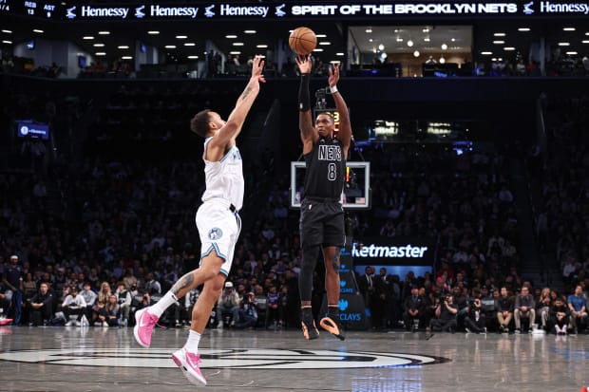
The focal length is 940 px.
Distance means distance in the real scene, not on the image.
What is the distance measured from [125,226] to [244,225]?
136 inches

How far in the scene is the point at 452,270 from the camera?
2330 centimetres

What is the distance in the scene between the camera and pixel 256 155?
102ft

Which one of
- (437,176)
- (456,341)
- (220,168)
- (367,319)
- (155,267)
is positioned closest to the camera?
(220,168)

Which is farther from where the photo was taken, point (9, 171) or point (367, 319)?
point (9, 171)

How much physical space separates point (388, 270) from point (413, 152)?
8.75 meters

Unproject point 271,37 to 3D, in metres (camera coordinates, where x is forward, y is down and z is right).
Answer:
(38.69, -6.51, -0.95)

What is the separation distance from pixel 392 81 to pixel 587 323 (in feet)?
50.4

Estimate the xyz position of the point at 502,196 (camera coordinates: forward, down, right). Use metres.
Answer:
(28.11, 0.00, 6.18)

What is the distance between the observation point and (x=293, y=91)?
34781 mm

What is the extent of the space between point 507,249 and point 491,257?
58 cm

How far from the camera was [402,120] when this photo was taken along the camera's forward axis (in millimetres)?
34906

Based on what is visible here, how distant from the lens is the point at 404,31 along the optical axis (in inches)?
1468

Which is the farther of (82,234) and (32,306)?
(82,234)

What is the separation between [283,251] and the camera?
24.5 meters

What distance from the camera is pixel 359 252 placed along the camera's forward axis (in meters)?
24.0

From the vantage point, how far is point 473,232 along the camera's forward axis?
25.6 m

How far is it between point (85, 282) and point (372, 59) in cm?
2130

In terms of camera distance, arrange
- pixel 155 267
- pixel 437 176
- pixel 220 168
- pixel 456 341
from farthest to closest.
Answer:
1. pixel 437 176
2. pixel 155 267
3. pixel 456 341
4. pixel 220 168

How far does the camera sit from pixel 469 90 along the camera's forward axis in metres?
33.8

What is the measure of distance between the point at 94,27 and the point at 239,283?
1870cm

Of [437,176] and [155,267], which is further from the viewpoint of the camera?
[437,176]

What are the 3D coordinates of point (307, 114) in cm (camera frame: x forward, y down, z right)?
(852, -74, 12)
